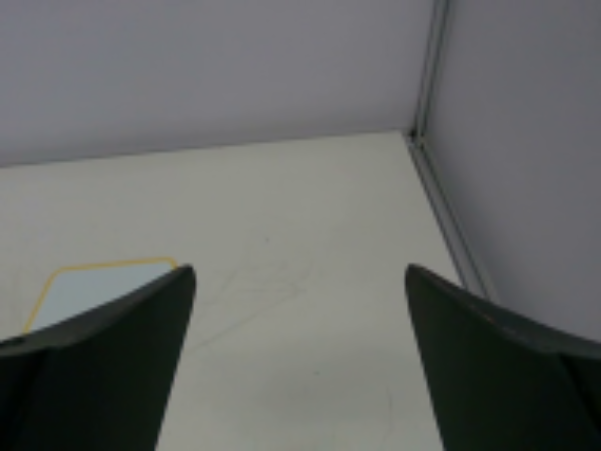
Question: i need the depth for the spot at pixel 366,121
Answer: 81.5 centimetres.

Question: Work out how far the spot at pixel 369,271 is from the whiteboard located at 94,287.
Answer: 43.8 centimetres.

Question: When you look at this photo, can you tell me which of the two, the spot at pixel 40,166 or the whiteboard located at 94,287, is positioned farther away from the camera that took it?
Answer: The spot at pixel 40,166.

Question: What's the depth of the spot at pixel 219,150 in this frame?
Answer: 81.6 centimetres.

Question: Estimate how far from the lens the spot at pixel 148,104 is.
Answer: 76.2 centimetres.

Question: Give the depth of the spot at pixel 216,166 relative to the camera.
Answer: 77.6 centimetres.

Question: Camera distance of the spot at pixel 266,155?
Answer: 78.9 centimetres.

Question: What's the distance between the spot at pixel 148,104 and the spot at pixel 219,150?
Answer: 17.0 centimetres.

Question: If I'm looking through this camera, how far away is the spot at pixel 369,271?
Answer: 56.4 centimetres.

